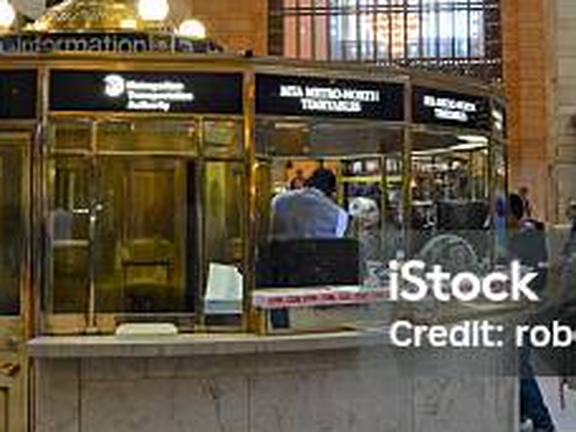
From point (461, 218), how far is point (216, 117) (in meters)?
1.40

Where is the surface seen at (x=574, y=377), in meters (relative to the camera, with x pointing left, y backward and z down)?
(-1.70, -6.75, 0.95)

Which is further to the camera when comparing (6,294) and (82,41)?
(82,41)

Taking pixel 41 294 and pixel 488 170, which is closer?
pixel 41 294

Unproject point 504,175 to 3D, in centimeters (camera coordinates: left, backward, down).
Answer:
(-112, -583, -22)

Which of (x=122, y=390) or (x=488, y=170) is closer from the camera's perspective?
(x=122, y=390)

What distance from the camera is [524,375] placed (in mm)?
7703

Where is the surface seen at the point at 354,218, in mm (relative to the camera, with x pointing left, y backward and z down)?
(-269, -4521, 7)

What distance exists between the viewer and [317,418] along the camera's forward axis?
167 inches

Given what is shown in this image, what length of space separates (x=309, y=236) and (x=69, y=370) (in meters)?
1.06

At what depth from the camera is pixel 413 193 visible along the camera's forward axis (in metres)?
4.57

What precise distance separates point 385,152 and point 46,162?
56.5 inches

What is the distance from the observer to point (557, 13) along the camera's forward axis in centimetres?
1526

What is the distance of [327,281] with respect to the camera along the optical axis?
426 cm

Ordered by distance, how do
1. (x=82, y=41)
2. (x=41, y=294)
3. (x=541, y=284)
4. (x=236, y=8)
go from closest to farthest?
(x=41, y=294) → (x=82, y=41) → (x=541, y=284) → (x=236, y=8)

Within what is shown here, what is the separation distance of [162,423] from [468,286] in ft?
5.36

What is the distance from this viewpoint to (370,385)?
4.37m

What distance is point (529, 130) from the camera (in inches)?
941

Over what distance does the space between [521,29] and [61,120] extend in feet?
71.6

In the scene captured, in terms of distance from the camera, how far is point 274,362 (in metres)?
4.12

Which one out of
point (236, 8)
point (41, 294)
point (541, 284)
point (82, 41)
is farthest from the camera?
point (236, 8)

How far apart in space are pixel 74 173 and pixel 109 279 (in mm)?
415

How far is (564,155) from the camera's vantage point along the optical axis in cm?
1506
